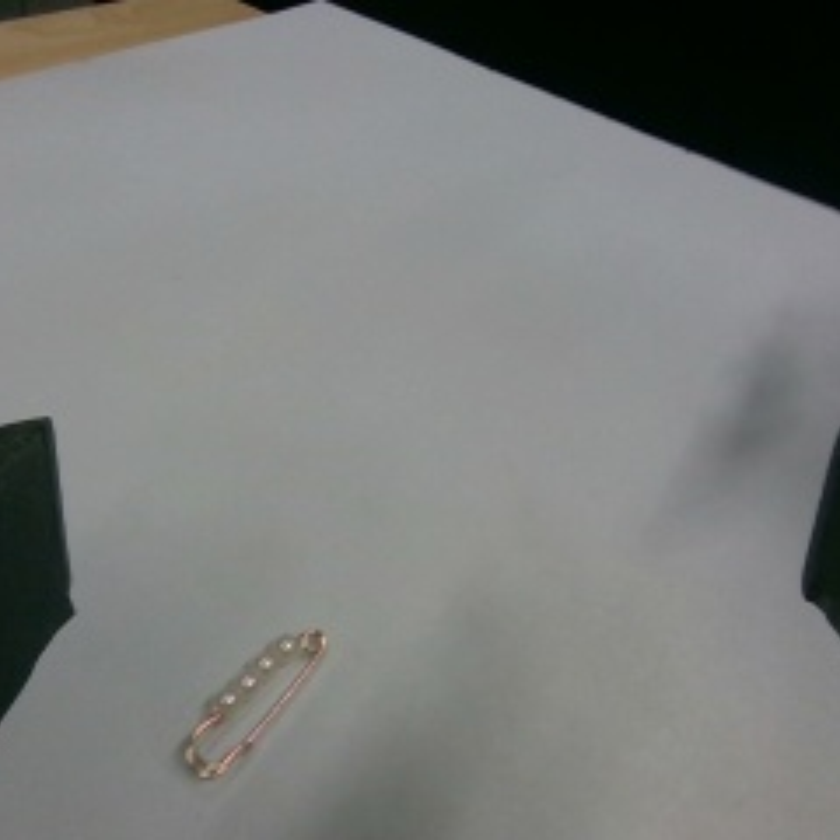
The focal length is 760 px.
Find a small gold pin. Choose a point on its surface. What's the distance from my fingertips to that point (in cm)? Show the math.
Where the fingertips would meet: pixel (432, 463), depth ~ 11.2 cm
Small gold pin: pixel (295, 649), depth ~ 16.2 cm
Forward = object depth - fingertip depth = 16.2 - 11.2 = 5.0 cm
Right of the fingertips ~ -2.4 cm
Down from the fingertips ~ 4.3 cm
Total distance = sqrt(forward**2 + right**2 + down**2) = sqrt(5.0**2 + (-2.4)**2 + 4.3**2) = 7.0 cm
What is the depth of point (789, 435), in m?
0.25
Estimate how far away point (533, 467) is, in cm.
21.7
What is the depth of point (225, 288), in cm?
25.0
